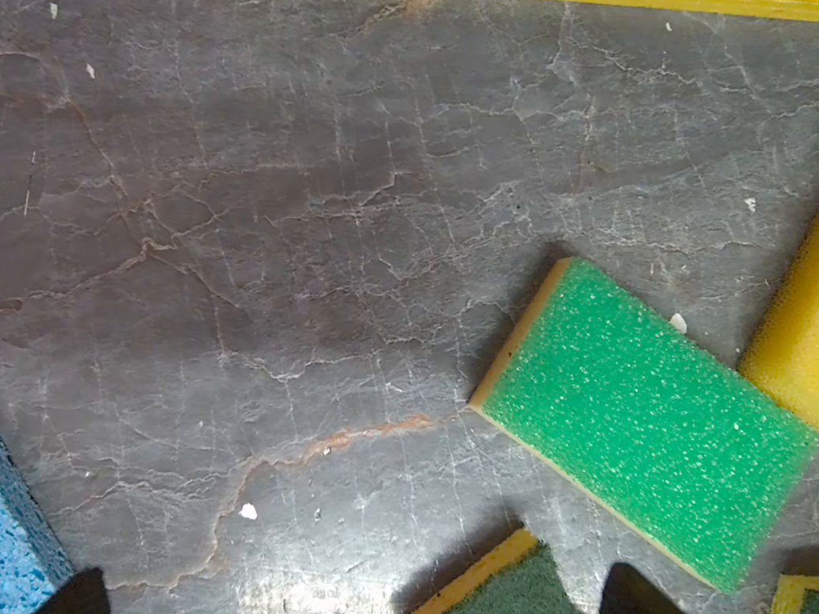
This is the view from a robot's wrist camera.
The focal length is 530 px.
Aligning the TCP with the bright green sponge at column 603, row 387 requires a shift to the right.
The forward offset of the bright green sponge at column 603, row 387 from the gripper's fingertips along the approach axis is 10.1 cm.
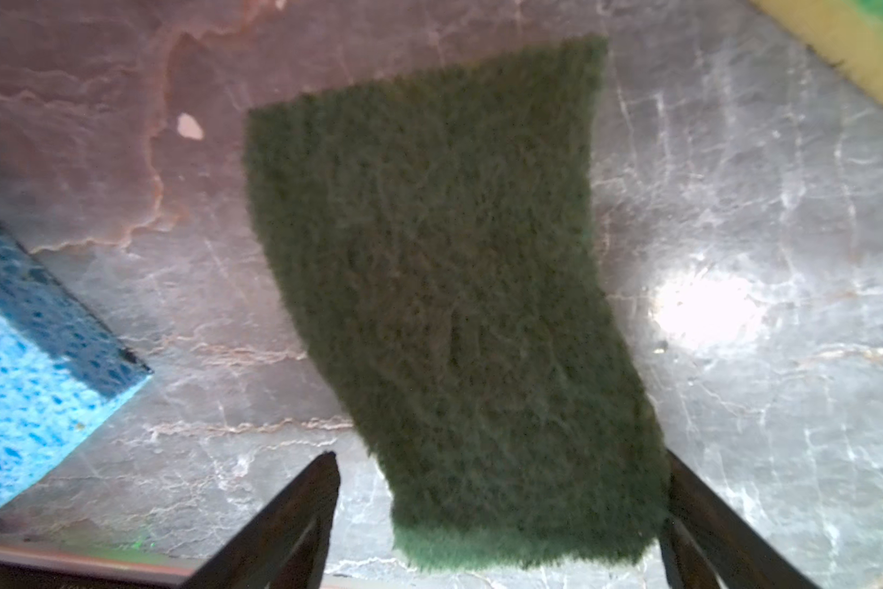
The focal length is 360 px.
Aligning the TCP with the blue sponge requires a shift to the left.
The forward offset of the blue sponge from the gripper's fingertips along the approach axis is 1.4 cm.
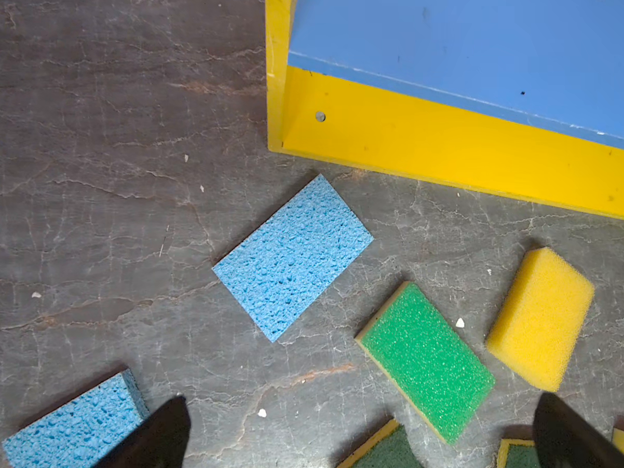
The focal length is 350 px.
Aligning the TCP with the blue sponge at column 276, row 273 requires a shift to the left.
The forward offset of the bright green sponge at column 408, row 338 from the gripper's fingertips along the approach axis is 16.4 cm.
